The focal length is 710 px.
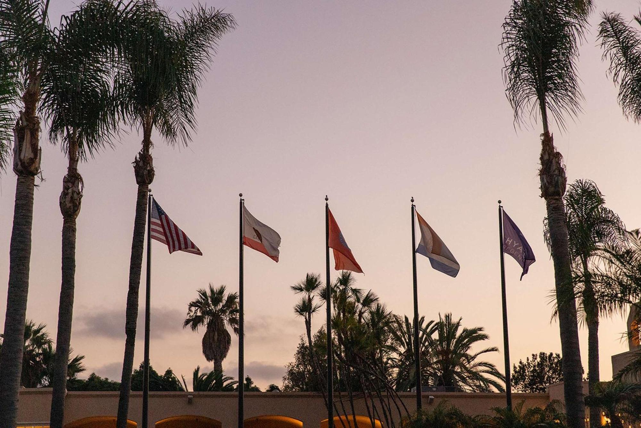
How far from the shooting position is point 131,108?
21.0 meters

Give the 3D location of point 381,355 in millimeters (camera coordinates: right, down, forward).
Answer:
(3056, 7111, 35625)

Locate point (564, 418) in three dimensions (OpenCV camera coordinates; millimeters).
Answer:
(6639, 5546, 19234)

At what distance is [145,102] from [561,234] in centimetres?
1249

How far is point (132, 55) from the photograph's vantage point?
1467cm

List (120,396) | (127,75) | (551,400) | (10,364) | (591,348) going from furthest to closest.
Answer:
1. (551,400)
2. (591,348)
3. (120,396)
4. (127,75)
5. (10,364)

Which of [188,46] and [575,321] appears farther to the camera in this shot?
[188,46]

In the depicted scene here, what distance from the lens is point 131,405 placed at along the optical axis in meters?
28.3

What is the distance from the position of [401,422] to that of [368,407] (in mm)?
4490

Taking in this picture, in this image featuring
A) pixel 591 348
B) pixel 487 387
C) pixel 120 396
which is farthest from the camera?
pixel 487 387

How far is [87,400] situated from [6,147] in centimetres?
1506

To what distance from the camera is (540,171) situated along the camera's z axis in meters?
18.3

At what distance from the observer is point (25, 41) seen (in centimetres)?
1330

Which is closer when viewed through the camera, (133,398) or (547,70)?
(547,70)

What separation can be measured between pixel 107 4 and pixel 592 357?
777 inches

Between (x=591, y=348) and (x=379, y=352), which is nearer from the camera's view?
(x=591, y=348)

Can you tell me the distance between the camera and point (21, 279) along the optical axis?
12.7 m

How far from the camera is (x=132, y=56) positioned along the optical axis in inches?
578

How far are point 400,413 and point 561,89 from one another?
15293 mm

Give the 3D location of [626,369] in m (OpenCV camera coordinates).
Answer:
(7.39, 3.76, 17.11)

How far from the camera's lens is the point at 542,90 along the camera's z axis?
60.6 feet

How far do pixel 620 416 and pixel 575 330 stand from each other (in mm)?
6498

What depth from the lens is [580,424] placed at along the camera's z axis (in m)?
16.4
